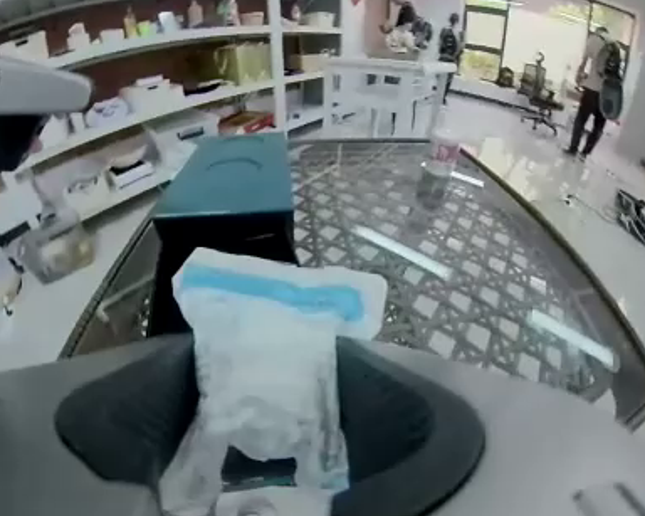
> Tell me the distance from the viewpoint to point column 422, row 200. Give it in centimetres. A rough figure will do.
42 cm
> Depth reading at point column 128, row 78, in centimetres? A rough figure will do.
120 cm
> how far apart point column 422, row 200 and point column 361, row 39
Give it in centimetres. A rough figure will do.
308 cm
